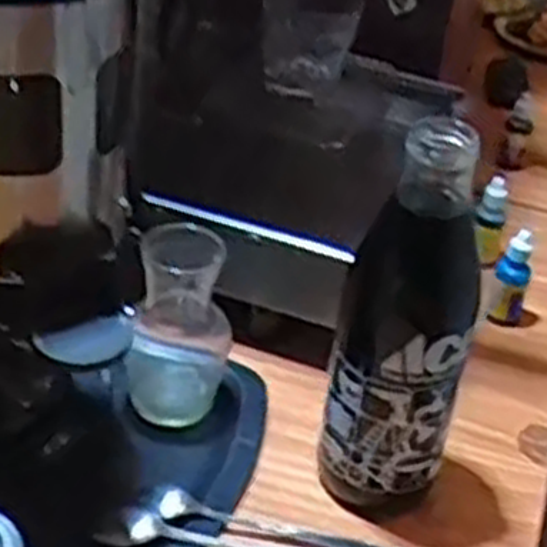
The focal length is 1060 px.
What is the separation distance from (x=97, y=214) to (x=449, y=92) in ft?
1.617

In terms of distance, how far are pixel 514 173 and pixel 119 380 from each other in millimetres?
520

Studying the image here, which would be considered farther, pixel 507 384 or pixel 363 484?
pixel 507 384

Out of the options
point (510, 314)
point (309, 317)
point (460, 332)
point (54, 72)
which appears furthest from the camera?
point (510, 314)

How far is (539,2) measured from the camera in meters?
1.431

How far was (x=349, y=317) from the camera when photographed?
0.642 metres

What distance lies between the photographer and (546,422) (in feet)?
2.555

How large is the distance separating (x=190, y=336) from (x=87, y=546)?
0.566ft

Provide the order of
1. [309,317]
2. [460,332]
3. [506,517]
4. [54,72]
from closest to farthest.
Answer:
[54,72], [460,332], [506,517], [309,317]

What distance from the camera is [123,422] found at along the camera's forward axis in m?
0.736

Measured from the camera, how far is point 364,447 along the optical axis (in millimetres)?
667

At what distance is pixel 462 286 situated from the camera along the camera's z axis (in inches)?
24.42

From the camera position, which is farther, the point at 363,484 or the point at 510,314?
the point at 510,314

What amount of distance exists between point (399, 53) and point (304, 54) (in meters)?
0.234

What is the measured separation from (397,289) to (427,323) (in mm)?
30

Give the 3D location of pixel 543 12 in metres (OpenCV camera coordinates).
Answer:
(0.364, -0.353, 1.409)

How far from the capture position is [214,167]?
2.765ft

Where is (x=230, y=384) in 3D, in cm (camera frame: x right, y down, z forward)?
(-3.1, 8.2, 78.0)

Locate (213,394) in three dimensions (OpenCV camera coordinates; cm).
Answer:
(-4.3, 8.7, 76.1)

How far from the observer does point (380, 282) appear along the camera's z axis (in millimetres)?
628

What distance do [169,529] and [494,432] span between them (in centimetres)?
25.5

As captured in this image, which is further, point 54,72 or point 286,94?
point 286,94

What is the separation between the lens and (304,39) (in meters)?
0.829
